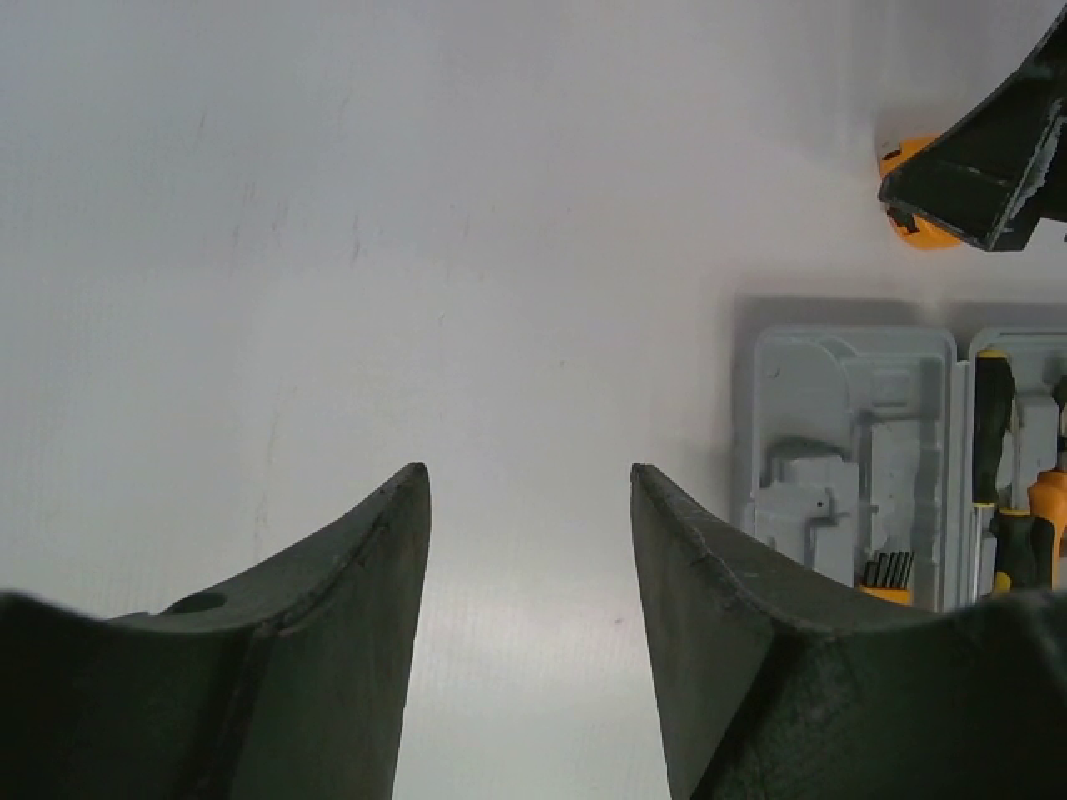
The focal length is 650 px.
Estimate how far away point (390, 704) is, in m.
0.109
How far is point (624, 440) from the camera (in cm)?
31.7
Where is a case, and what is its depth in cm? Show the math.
Position in the image: (854, 417)
Edge pixels: (898, 552), (900, 327)
Size in the image = sqrt((900 - 898)^2 + (552 - 327)^2) = 225 px
True size: about 12.1 cm
Distance from the camera = focal length * true size / size in the image = 650 * 12.1 / 225 = 35.0 cm
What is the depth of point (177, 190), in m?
0.262
